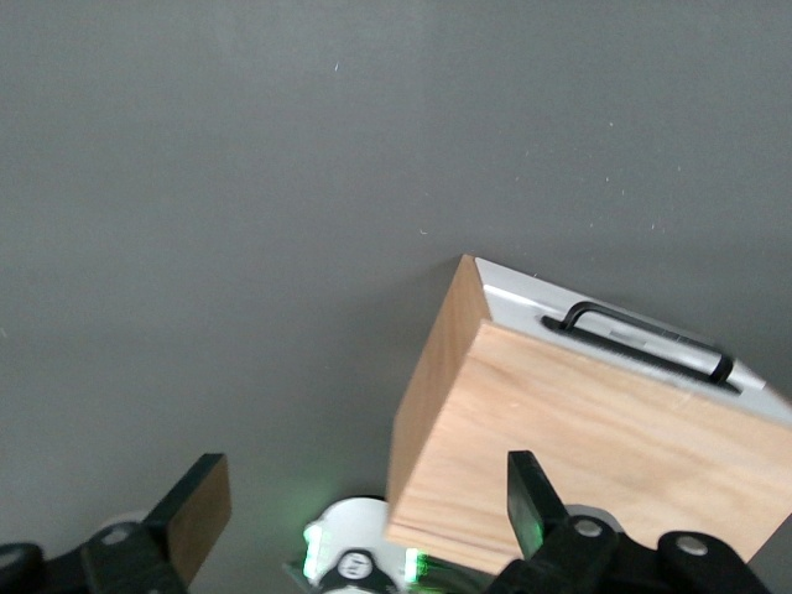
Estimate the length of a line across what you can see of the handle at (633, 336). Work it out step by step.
Actual span ≈ 16.8 cm
Edges: (567, 313), (731, 370)
Apparent span = √((731 − 567)² + (370 − 313)²) = 174 px
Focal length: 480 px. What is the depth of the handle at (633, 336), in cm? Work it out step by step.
Depth = focal length × actual span ÷ apparent span = 480 × 16.8 ÷ 174 = 46.3 cm
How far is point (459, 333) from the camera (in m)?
0.453
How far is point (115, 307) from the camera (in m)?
0.627
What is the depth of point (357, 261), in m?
0.589
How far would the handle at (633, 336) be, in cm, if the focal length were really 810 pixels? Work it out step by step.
Depth = focal length × actual span ÷ apparent span = 810 × 16.8 ÷ 174 = 78.2 cm
